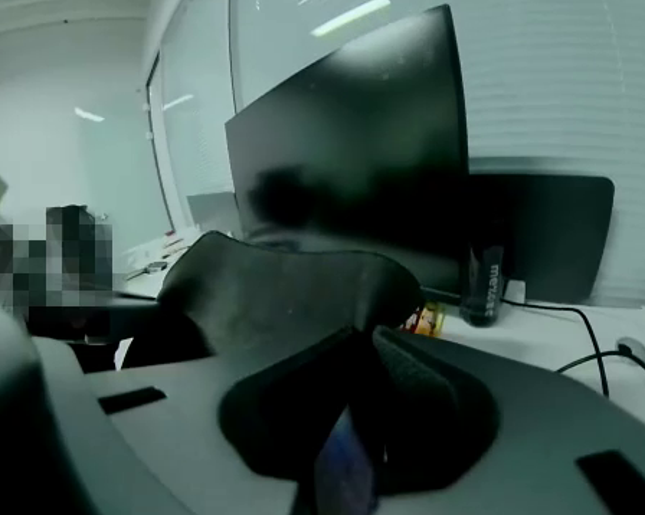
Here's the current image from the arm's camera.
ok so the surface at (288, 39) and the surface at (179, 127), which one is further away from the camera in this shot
the surface at (179, 127)
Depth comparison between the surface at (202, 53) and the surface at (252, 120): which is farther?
the surface at (202, 53)
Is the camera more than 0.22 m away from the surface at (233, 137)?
yes
